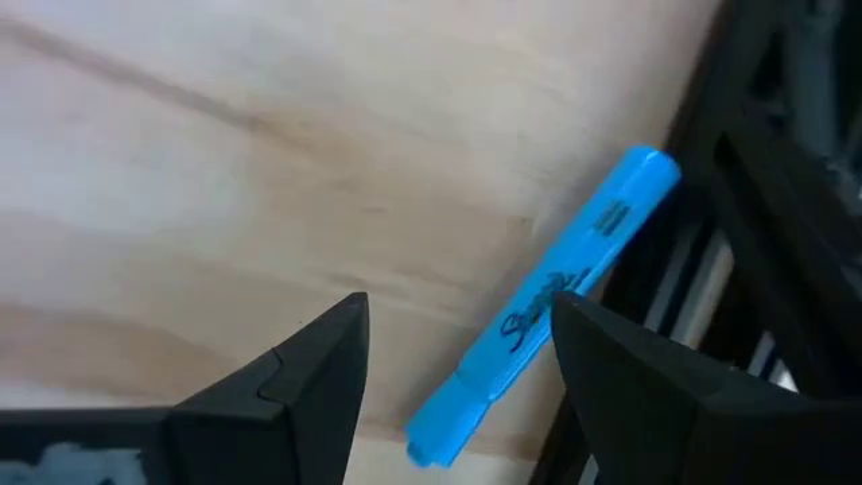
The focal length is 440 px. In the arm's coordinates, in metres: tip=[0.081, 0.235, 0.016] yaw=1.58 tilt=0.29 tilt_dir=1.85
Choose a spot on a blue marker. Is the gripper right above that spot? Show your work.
Blue marker: pixel (539, 324)
Going straight down, the gripper lands at: (443, 282)
Error right in the picture ≈ 0.026 m
Error up in the picture ≈ -0.011 m
Picture right, in the arm's axes = (cos(yaw), sin(yaw)) = (cos(1.58), sin(1.58)) = (-0.009, 1.000)
Picture up, in the arm's axes = (-sin(yaw), cos(yaw)) = (-1.000, -0.009)
Move = error right × picture right + error up × picture up = 0.026 × (-0.009, 1.000) + (-0.011) × (-1.000, -0.009) = (0.011, 0.026) m
New position = tip + move = (0.081, 0.235) + (0.011, 0.026) = (0.092, 0.261) m
Length of the move = √(0.011² + 0.026²) = 0.028 m
Lined up (within 0.02 m)? 0.028 ≥ 0.02, so no
